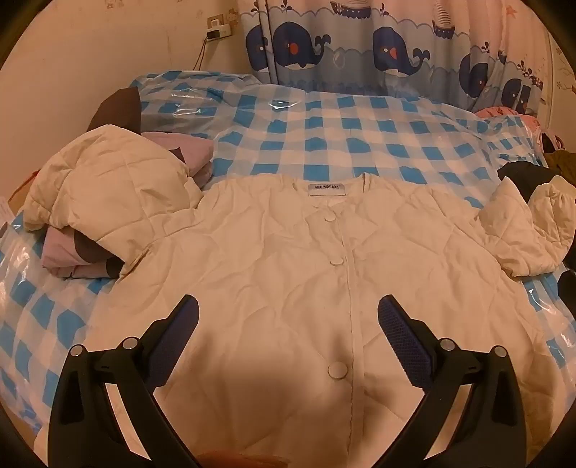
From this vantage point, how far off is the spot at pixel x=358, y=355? Roughly 15.4cm
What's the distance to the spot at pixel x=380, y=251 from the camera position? Roughly 24.7cm
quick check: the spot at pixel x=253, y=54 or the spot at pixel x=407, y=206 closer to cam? The spot at pixel x=407, y=206
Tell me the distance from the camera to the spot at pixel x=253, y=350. Roughly 16.6cm
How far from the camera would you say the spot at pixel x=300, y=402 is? Roughly 13.0cm
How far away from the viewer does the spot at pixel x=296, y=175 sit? Roughly 46.1cm
